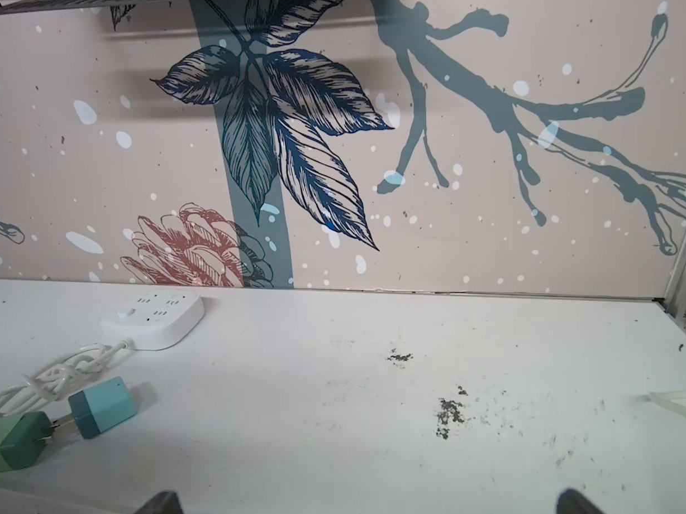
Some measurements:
In pixel coordinates where y counts downward from the top row, which of the teal plug at (103, 404) or the white power strip at (155, 321) has the smaller y value?
The white power strip

Scanning sideways across the image, starting from which edge, right or left, would the teal plug at (103, 404) turn up sooner?
Left

